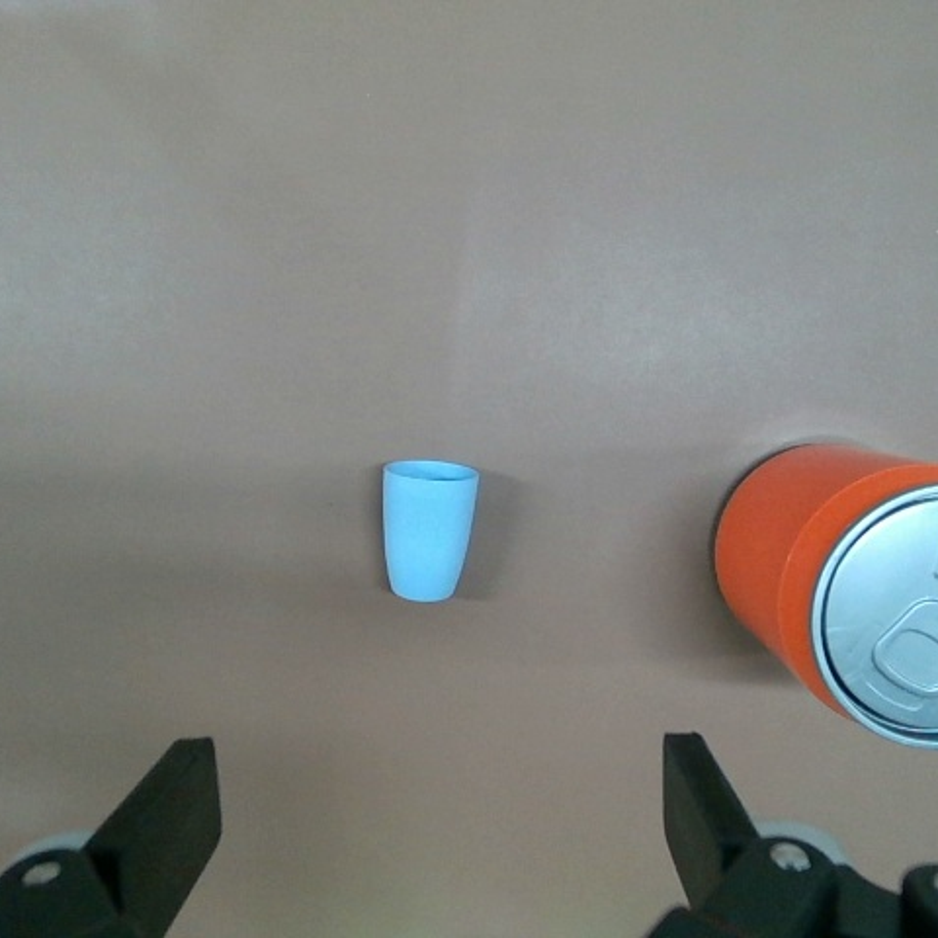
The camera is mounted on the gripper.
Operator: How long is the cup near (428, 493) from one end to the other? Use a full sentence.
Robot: Based on the photo, the length of the cup near (428, 493) is estimated at 4.7 inches.
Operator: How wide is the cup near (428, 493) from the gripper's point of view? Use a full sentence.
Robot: The width across the cup near (428, 493) works out to 2.8 inches.
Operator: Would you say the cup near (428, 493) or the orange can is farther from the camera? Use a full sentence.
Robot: Of the cup near (428, 493) and the orange can, the more remote from the camera is the cup.
